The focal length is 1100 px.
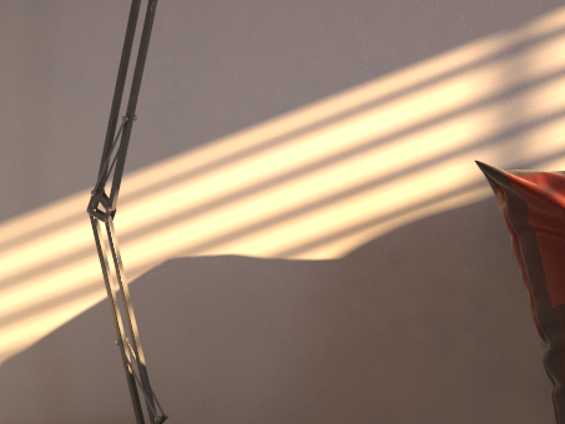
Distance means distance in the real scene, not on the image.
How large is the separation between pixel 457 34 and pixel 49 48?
71 cm

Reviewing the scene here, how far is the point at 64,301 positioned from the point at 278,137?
0.50 meters

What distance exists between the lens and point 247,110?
1958 mm

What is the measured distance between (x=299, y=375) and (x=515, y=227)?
1.69 ft

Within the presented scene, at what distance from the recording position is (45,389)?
2070 millimetres

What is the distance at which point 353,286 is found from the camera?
2.01 m

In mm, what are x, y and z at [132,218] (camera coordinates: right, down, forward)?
(-273, 13, 2001)

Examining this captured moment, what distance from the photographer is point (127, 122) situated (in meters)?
1.71

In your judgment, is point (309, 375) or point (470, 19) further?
point (309, 375)

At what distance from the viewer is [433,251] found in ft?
6.54

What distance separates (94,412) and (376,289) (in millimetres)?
585

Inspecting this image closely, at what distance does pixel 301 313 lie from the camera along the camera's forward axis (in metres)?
2.02

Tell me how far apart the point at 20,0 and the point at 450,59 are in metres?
0.75

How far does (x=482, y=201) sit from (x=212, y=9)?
0.58 m

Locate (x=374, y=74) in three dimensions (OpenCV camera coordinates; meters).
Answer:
(0.16, -0.24, 1.94)

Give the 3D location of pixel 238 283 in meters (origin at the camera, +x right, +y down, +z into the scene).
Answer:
(-0.08, 0.13, 2.02)

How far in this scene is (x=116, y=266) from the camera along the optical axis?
1778mm

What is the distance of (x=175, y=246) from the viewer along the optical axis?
2009 mm

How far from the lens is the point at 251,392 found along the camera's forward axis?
2.06 m
